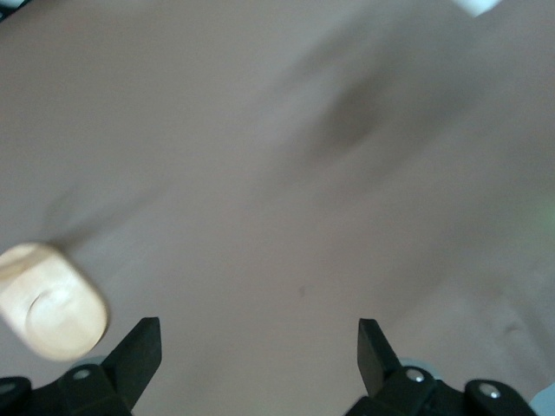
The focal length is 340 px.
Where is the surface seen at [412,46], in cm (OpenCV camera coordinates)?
(25.3, -31.8, 64.0)

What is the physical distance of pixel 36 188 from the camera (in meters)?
0.573

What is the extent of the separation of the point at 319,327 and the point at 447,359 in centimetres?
28.2

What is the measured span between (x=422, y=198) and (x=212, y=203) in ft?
1.331

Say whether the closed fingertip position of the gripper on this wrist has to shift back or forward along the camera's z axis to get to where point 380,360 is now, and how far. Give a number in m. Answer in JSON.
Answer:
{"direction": "back", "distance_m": 0.047}

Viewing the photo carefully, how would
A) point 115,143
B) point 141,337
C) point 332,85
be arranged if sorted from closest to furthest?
1. point 141,337
2. point 115,143
3. point 332,85

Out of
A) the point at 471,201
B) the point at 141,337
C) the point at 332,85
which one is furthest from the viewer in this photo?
the point at 471,201

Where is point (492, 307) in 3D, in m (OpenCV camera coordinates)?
(0.441, 0.199, 0.693)

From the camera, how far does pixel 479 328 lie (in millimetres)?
692

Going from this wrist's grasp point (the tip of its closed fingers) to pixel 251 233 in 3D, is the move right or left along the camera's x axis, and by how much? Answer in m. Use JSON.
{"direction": "left", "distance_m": 0.042}

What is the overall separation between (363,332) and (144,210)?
1.762 ft

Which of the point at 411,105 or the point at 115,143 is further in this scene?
the point at 411,105

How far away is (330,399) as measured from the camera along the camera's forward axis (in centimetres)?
66.2

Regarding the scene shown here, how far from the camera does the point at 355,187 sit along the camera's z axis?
642mm

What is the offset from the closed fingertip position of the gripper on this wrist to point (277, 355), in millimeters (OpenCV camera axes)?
(4, 214, 478)

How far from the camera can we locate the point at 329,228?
0.640 metres

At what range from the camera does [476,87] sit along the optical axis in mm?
661

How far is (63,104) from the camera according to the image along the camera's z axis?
570mm

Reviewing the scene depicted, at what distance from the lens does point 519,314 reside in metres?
0.702

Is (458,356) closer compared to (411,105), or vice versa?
(411,105)

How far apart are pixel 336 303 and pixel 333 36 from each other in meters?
0.504

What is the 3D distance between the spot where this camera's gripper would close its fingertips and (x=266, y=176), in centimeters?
47.4

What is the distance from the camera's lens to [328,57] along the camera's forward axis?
2.038 feet

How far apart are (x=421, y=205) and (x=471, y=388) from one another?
23.94 inches

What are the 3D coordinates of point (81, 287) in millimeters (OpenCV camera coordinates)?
(-346, 132, 581)

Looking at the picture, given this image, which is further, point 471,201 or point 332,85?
point 471,201

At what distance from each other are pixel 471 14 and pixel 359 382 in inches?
29.87
